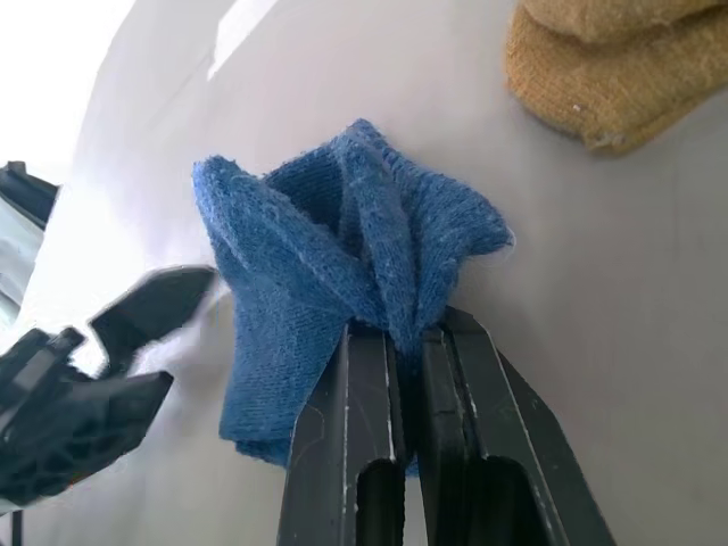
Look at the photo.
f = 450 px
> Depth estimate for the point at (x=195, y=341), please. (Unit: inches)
8.8 in
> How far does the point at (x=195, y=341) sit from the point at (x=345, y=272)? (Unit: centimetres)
16.5 cm
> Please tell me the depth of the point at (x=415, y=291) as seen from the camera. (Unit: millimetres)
81 mm
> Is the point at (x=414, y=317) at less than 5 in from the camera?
Yes
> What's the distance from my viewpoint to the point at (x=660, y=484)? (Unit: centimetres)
7.6 cm
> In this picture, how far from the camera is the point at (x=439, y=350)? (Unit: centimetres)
7.2 cm
